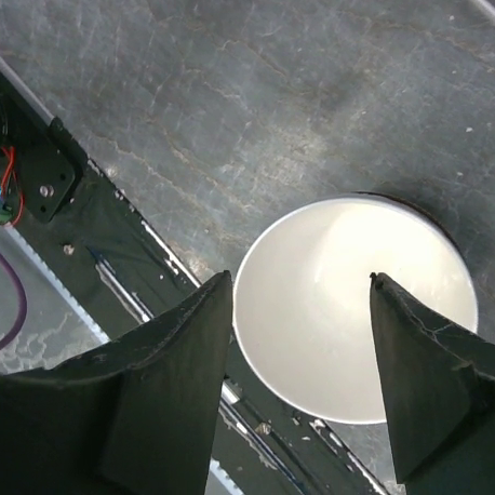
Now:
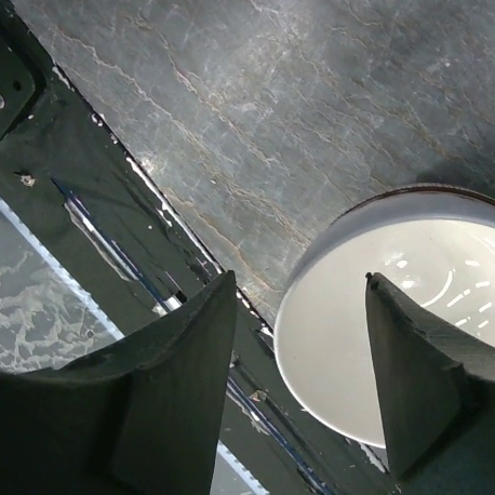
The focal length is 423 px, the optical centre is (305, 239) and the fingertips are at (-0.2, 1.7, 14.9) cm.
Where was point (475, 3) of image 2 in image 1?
[373, 67]
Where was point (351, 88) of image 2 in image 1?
[298, 141]
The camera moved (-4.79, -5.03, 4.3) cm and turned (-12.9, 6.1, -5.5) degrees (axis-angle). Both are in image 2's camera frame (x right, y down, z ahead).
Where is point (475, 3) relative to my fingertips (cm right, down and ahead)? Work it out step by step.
Match in image 1: (373, 67)
Lens distortion: small
Without the rotation = (373, 67) rotated by (12.9, -6.1, 5.5) degrees = (356, -47)
Disparity in x = 356 - 475 = -119 px
Pixels from centre = 356 - 305 = 51 px
Depth = (focal length · move right - pixels from centre · move ahead) / disparity = (423 · (-4.79) - 51 · 4.3) / (-119) = (-2026.17 - 219.3) / (-119) = -2245.47 / (-119) = 18.9 cm
Right of the camera = (x - centre x) · depth / focal length = (475 - 305) · 18.9 / 423 = 7.6 cm
Down from the camera = (y - centre y) · depth / focal length = (3 - 239) · 18.9 / 423 = -10.5 cm
Offset = (right, down, depth) - fingertips = (7.6, -10.5, 18.9) - (-0.2, 1.7, 14.9) = (7.8, -12.2, 4.0) cm
Is that point where the fingertips would close? no
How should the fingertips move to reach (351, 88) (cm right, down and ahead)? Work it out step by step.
Match in image 1: (298, 141)
Lens distortion: small
Without the rotation = (298, 141) rotated by (12.9, -6.1, 5.5) degrees = (265, 30)
Disparity in x = 265 - 351 = -86 px
Pixels from centre = 265 - 305 = -40 px
Depth = (focal length · move right - pixels from centre · move ahead) / disparity = (423 · (-4.79) - (-40) · 4.3) / (-86) = (-2026.17 - (-172)) / (-86) = -1854.17 / (-86) = 21.6 cm
Right of the camera = (x - centre x) · depth / focal length = (351 - 305) · 21.6 / 423 = 2.3 cm
Down from the camera = (y - centre y) · depth / focal length = (88 - 239) · 21.6 / 423 = -7.7 cm
Offset = (right, down, depth) - fingertips = (2.3, -7.7, 21.6) - (-0.2, 1.7, 14.9) = (2.5, -9.4, 6.7) cm
Is that point where the fingertips would close? no
